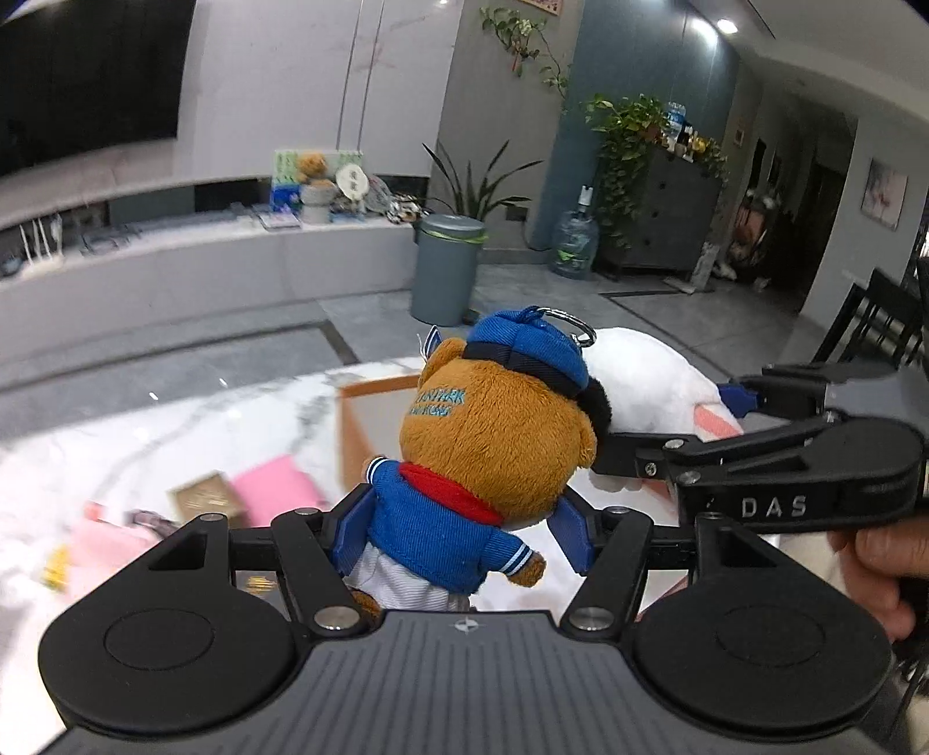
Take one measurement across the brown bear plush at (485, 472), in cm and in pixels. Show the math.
Physical span ~ 5.4 cm
Edge pixels: (400, 435), (554, 503)
Span in the image = sqrt((554 - 400)**2 + (503 - 435)**2) = 168 px
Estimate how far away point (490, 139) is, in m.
1.966
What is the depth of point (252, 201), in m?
1.557
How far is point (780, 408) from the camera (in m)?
0.161
